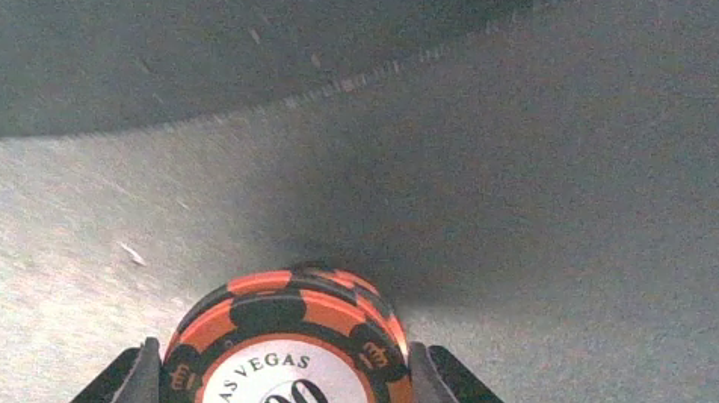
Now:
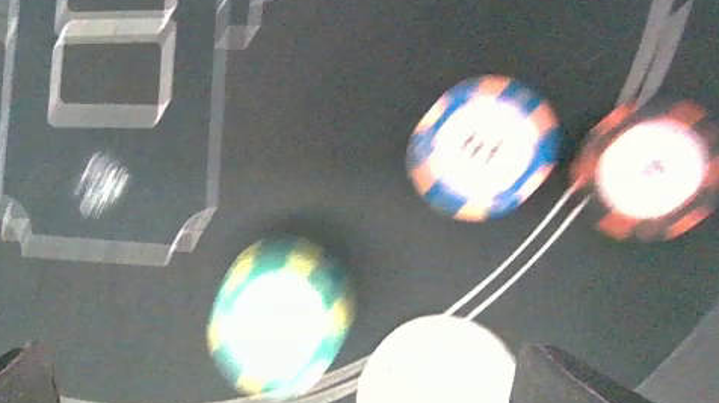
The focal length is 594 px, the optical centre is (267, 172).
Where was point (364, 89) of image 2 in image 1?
out of view
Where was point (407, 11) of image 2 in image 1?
out of view
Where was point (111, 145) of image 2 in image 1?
out of view
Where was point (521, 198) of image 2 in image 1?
out of view
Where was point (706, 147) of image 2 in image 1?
out of view
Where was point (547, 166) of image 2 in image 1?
out of view
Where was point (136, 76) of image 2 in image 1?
out of view
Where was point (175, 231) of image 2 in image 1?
out of view
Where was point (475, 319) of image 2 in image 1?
out of view
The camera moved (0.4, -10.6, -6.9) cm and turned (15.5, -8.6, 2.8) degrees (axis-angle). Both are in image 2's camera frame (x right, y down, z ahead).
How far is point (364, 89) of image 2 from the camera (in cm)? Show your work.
Match in image 1: out of view, so can't triangulate
Depth ≈ 20.0 cm
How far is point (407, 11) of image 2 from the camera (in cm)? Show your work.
Match in image 1: out of view, so can't triangulate
Depth ≈ 20.0 cm
